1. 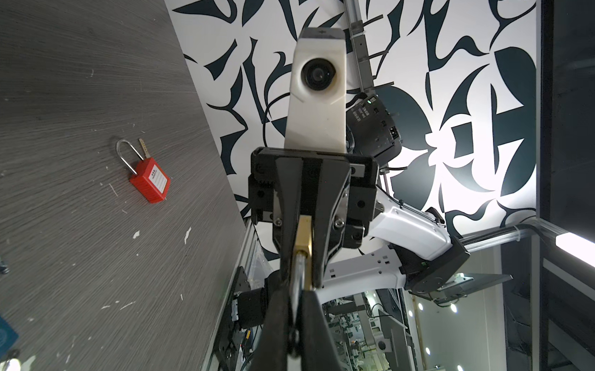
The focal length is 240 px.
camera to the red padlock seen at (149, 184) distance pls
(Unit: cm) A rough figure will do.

Approx. 30 cm.

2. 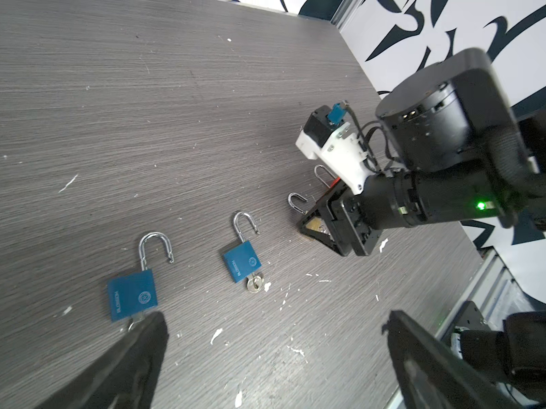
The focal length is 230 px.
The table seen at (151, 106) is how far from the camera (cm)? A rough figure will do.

Approx. 31 cm.

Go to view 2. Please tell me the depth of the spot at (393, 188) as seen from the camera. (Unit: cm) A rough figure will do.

Approx. 22 cm.

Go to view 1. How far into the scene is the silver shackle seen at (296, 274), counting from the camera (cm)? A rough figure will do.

Approx. 10 cm.

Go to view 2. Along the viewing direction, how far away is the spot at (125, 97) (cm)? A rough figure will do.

Approx. 30 cm.

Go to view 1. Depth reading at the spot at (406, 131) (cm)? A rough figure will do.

Approx. 71 cm.

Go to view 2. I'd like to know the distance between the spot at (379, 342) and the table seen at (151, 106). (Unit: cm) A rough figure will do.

Approx. 45 cm.

